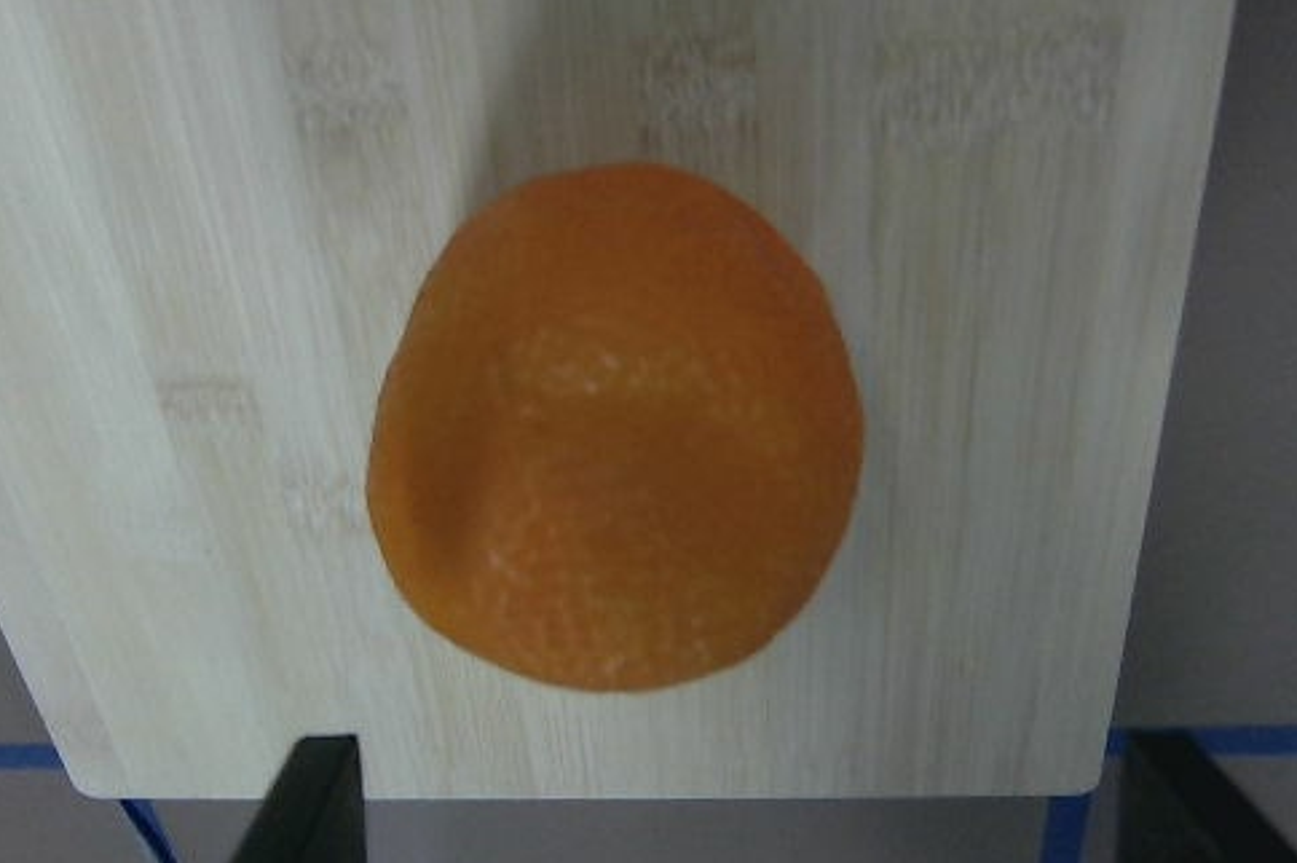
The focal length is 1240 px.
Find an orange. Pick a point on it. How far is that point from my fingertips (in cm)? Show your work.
Where the fingertips would meet: pixel (730, 764), depth ≈ 16.0 cm
Orange: pixel (617, 440), depth ≈ 15.3 cm
Ahead = object depth − fingertip depth = 15.3 − 16.0 = -0.7 cm
Right of the fingertips ≈ -1.4 cm
Down from the fingertips ≈ -4.2 cm
Distance = √(ahead² + right² + down²) = √((-0.7)² + (-1.4)² + (-4.2)²) = 4.5 cm
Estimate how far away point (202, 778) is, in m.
0.290
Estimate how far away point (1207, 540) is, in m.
0.257
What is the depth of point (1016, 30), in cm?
19.0
